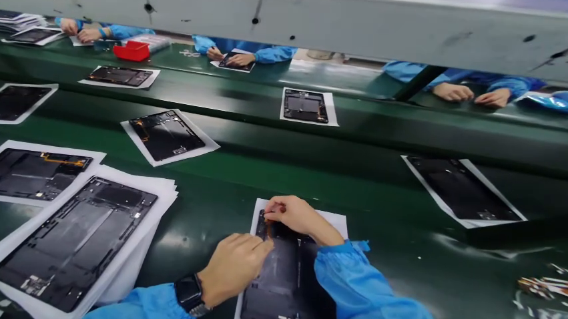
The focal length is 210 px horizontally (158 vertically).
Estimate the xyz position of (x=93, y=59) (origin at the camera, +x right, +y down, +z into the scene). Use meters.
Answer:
(-0.815, -0.591, 0.670)

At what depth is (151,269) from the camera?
34.4 cm

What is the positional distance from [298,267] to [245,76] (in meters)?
0.869

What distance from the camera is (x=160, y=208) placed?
0.356 m

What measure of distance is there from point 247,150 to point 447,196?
0.525m

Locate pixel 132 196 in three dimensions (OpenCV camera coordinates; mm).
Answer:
(-295, 99, 347)

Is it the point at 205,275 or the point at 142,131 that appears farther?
the point at 142,131

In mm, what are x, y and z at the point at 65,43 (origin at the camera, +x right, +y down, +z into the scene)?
(-1032, -753, 687)

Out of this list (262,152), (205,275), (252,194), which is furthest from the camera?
(262,152)

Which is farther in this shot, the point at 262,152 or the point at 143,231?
the point at 262,152

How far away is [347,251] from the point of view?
374 millimetres

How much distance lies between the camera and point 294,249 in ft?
1.487

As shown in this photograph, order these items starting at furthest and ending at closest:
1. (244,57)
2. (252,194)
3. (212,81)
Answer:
1. (244,57)
2. (212,81)
3. (252,194)

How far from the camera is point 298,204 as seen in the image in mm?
428

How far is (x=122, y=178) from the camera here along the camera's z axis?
0.365 m

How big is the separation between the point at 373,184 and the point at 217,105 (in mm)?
554

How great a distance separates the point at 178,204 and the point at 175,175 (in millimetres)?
95

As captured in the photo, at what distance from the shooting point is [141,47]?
28.54 inches

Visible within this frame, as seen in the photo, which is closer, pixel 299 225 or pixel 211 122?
pixel 299 225

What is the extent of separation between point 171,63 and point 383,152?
0.935m

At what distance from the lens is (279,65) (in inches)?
38.87

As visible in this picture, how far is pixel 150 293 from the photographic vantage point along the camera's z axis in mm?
269

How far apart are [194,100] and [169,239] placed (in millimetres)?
574
